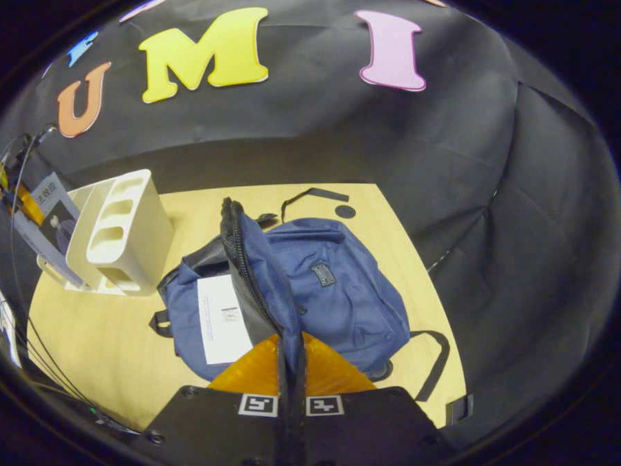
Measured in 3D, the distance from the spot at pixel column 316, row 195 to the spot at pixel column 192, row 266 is 16.4 inches.
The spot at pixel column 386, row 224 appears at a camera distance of 22.8 inches.
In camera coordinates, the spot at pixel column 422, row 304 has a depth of 15.6 inches.
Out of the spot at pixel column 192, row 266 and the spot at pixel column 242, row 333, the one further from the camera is the spot at pixel column 192, row 266.
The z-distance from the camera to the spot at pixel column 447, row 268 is 31.7 inches.
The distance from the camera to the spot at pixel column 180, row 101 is 16.9 inches.
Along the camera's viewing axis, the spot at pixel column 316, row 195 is 26.0 inches out.
